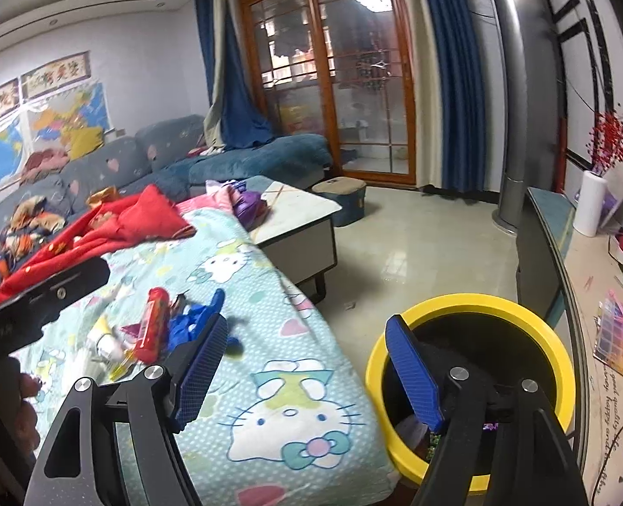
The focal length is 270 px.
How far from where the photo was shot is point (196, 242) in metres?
0.48

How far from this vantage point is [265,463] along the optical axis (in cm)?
14.8

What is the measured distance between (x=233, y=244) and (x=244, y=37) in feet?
9.42

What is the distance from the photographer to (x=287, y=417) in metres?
0.18

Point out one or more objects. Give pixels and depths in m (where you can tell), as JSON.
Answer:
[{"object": "yellow-rimmed black bin", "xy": [478, 305], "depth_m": 0.318}, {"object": "TV console", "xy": [570, 270]}, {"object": "low white table", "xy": [304, 213], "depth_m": 0.882}, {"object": "stool", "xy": [344, 192], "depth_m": 1.554}]

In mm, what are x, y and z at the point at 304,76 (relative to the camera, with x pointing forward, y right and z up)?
(2206, -65, 1731)

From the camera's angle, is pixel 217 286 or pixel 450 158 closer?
pixel 217 286

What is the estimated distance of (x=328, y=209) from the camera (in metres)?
0.89

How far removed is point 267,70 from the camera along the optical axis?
235.1 cm

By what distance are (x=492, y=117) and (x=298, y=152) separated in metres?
1.52

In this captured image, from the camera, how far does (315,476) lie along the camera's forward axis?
0.14 metres

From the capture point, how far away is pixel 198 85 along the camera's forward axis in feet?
8.71

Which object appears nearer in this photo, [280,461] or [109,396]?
[109,396]

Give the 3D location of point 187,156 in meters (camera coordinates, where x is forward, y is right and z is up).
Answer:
(2.542, -1.342, 1.043)

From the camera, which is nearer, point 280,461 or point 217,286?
point 280,461

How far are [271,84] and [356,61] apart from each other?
0.99 meters

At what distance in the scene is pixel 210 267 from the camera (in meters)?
0.40

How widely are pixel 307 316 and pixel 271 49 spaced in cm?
292.7
